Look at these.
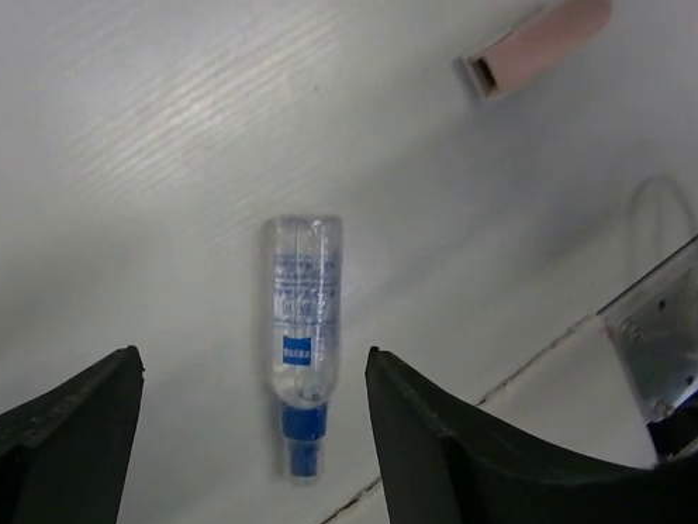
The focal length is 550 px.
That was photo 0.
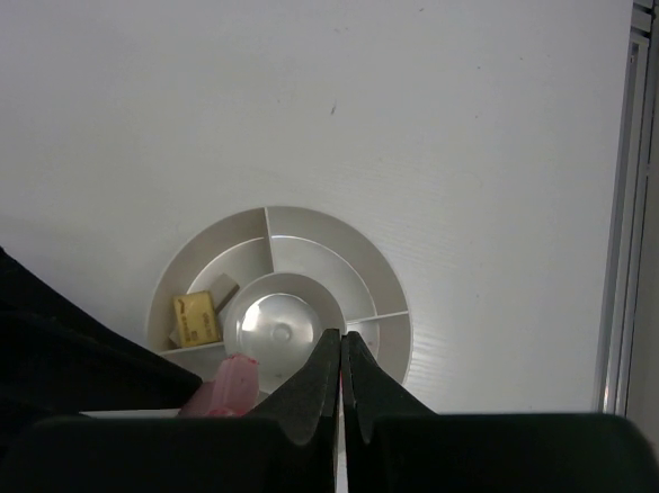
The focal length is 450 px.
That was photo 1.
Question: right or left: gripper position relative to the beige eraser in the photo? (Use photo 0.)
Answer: Left

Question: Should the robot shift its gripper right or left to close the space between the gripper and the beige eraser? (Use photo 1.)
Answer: Left

